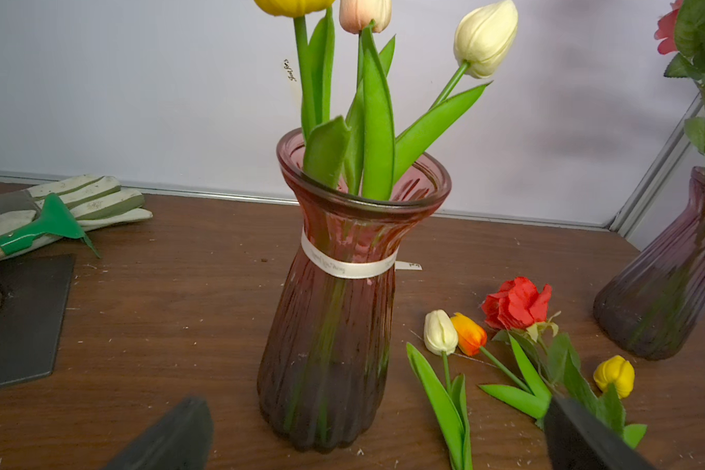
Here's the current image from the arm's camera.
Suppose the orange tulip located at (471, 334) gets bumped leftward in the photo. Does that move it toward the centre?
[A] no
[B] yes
[B]
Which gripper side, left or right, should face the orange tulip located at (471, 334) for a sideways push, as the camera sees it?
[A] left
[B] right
[B]
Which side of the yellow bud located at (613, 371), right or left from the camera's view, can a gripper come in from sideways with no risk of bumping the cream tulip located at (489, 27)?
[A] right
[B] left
[A]
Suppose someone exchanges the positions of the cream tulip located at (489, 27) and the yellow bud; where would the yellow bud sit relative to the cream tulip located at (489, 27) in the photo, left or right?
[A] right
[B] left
[B]
